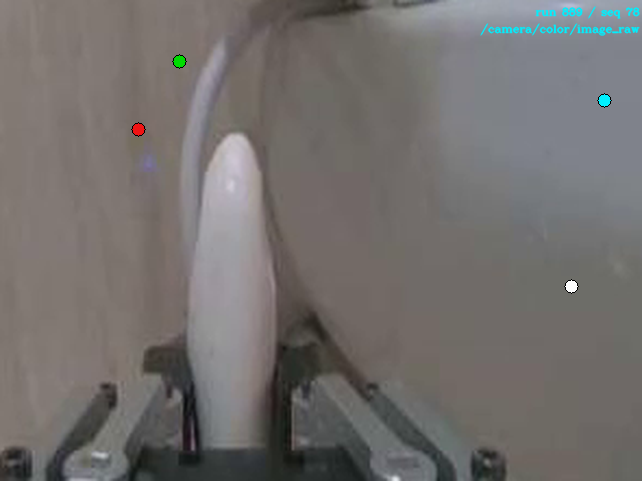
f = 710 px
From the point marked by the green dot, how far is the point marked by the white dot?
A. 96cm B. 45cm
B
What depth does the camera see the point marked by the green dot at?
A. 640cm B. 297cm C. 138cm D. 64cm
D
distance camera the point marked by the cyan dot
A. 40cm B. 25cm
B
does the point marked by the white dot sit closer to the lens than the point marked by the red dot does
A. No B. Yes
B
